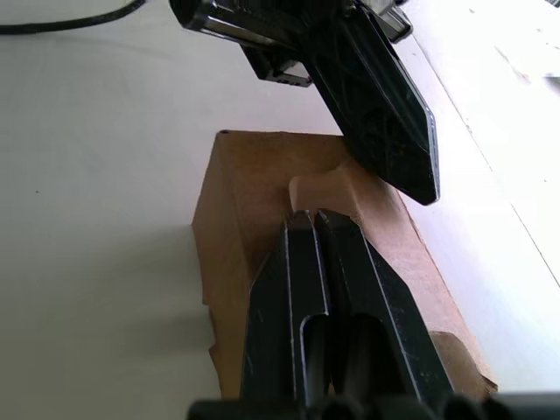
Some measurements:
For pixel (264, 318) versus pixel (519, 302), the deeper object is pixel (519, 302).
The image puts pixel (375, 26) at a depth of 11.3cm.
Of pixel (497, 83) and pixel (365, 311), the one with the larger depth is pixel (497, 83).
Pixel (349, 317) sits 6.1cm from the camera.
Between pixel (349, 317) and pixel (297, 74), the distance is 11.3cm.
